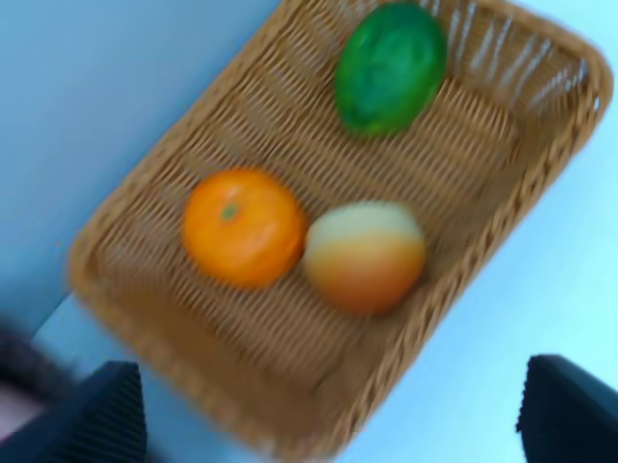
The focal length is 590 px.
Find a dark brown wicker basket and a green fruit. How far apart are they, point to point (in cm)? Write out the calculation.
Dark brown wicker basket: at (291, 373), depth ~ 37.2 cm
Green fruit: at (391, 68), depth ~ 35.3 cm
Gap in the image plane ~ 19.8 cm
Depth gap = 37.2 - 35.3 = 1.9 cm
Total distance = sqrt(gap in the image plane**2 + depth gap**2) = sqrt(19.8**2 + 1.9**2) = 19.9 cm
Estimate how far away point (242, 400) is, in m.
0.319
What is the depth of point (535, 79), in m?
0.358
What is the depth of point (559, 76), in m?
0.342
